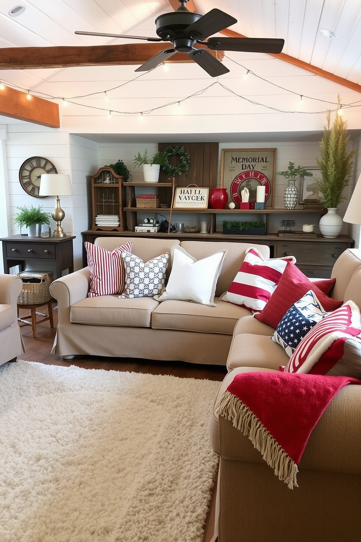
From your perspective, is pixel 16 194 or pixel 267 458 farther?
pixel 16 194

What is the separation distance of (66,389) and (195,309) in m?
1.06

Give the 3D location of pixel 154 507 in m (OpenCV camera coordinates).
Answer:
(-0.11, 1.01, 1.82)

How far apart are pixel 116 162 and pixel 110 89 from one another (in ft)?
3.23

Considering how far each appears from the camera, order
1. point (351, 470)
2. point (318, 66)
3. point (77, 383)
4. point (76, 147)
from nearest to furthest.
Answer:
point (351, 470)
point (77, 383)
point (318, 66)
point (76, 147)

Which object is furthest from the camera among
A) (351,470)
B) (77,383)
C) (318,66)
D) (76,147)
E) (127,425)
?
(76,147)

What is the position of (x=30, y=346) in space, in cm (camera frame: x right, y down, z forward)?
(-129, 65, 368)

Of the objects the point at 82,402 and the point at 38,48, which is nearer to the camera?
the point at 82,402

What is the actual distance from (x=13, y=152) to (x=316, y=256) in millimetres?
3574

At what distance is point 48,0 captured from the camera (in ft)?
10.7

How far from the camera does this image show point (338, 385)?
4.69 feet

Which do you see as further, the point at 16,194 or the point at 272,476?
the point at 16,194

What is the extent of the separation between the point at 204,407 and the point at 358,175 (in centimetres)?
294

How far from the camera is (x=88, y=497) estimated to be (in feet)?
6.17

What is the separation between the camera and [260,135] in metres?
4.55

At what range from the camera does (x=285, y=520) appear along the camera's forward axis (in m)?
1.53

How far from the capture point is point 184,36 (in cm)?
207

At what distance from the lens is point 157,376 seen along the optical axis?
10.1 feet

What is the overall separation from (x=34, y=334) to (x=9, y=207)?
6.27 feet

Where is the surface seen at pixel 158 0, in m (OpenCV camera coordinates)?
(-0.20, -2.46, 3.88)

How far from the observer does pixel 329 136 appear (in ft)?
13.8

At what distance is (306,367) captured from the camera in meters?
1.60

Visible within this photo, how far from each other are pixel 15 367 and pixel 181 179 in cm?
299
